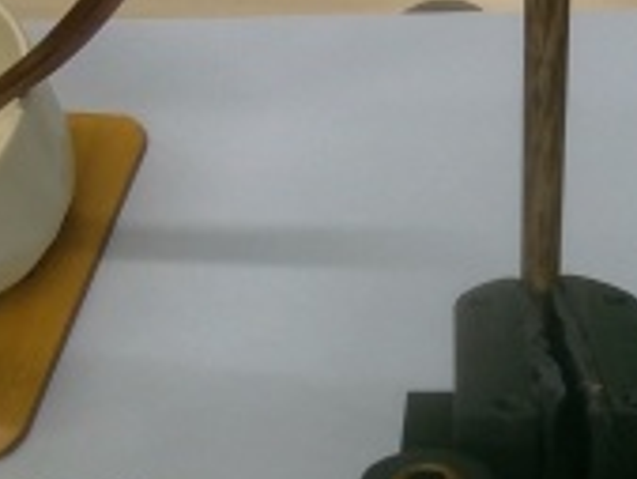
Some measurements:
camera range to point (231, 277) - 302 millimetres.
camera range to point (288, 292) - 292 millimetres.
camera range to point (20, 186) - 273 millimetres.
camera range to point (589, 443) - 74 millimetres.
camera range to point (235, 311) - 294 millimetres.
camera range to point (574, 84) - 304 millimetres.
point (182, 160) depth estimate - 335 millimetres.
